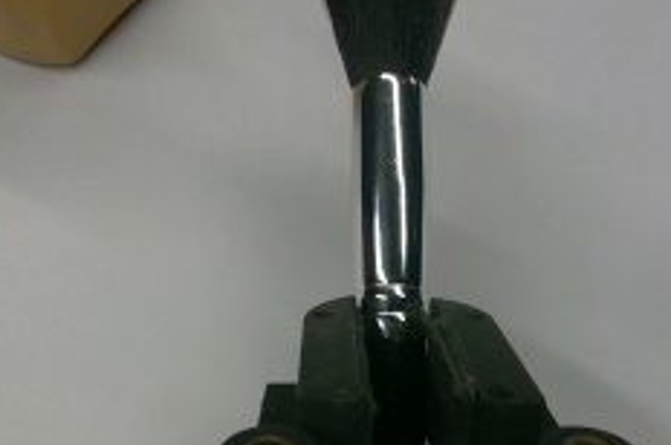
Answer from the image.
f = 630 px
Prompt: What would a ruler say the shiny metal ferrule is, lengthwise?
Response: about 34 millimeters

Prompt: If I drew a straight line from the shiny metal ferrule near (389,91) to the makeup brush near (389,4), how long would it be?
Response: about 12 millimeters

